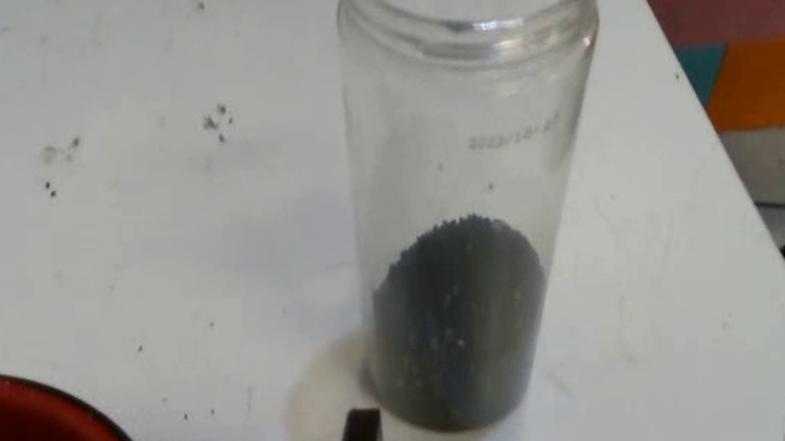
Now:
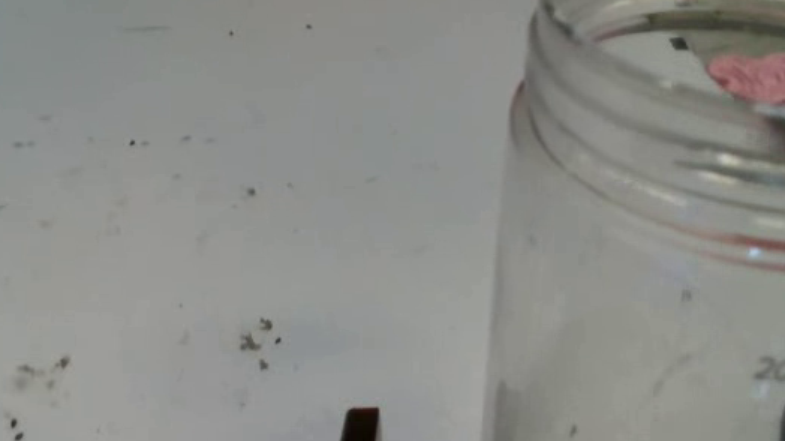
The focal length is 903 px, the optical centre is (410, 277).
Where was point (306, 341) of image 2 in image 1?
[252, 120]
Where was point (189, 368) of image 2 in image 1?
[168, 143]
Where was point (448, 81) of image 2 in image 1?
out of view
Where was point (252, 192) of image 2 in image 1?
[201, 6]
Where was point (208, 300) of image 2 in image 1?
[177, 94]
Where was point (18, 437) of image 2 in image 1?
[53, 194]
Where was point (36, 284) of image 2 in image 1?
[45, 87]
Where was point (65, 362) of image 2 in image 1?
[77, 142]
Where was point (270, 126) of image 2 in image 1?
out of view
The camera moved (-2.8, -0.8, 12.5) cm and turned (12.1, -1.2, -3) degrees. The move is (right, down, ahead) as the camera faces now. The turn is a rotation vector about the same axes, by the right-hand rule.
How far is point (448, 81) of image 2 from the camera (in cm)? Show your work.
Same point in image 1: out of view, so can't triangulate
Estimated depth: about 46.5 cm
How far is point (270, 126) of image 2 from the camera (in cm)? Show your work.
Same point in image 1: out of view, so can't triangulate
Estimated depth: about 43.2 cm
